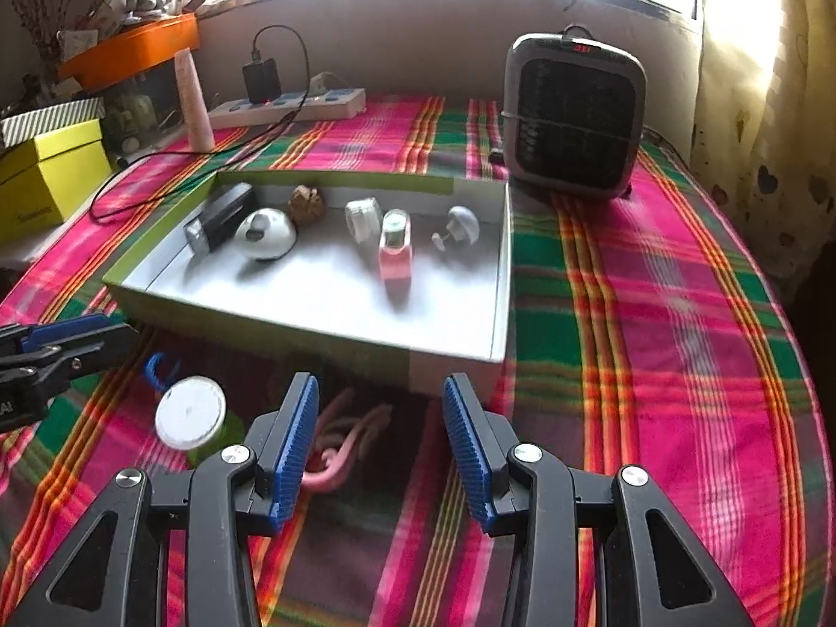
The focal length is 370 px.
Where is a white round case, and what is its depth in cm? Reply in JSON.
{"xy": [363, 218], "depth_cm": 23.3}
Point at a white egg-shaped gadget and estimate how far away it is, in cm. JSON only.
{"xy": [265, 234], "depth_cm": 24.0}
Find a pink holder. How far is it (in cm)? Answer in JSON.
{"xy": [395, 247], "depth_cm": 21.5}
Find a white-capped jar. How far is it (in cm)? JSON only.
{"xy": [191, 411], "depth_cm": 13.4}
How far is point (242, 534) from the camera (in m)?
0.062
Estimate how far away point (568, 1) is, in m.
0.389
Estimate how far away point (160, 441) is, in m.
0.154
